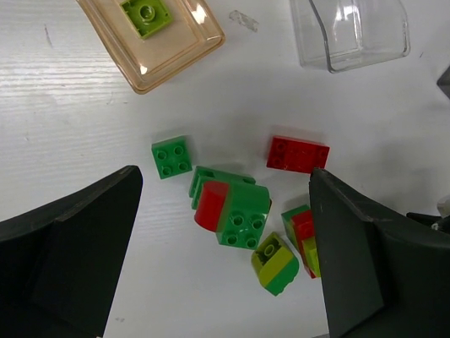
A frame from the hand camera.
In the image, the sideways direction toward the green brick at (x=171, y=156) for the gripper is left.
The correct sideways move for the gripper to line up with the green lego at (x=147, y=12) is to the left.
